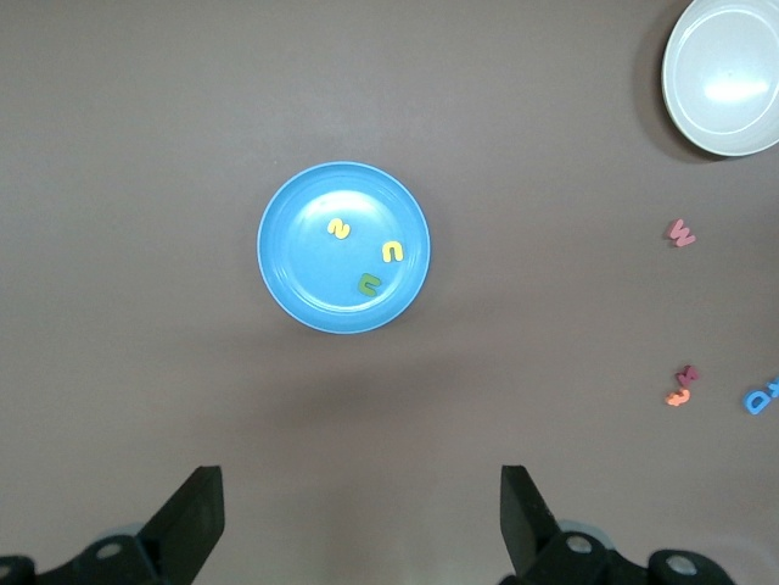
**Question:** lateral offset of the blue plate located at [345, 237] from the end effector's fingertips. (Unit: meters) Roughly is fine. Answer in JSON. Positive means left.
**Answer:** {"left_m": 0.05}

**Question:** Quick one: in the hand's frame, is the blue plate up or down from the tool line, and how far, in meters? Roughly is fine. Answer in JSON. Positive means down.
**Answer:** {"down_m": -0.10}

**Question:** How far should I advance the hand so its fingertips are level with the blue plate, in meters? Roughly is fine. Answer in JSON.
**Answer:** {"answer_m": 0.40}

